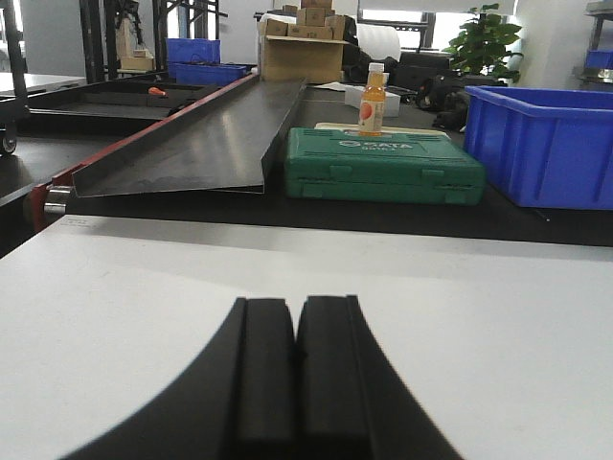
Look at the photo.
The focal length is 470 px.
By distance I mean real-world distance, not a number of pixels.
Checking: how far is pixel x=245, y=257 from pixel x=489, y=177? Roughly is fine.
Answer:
22 inches.
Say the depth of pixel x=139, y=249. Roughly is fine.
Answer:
27 inches.
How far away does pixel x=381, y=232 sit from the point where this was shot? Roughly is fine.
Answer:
32 inches.
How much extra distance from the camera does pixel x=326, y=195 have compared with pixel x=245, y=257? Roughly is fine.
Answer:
5 inches.
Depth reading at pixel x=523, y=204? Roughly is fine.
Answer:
33 inches.
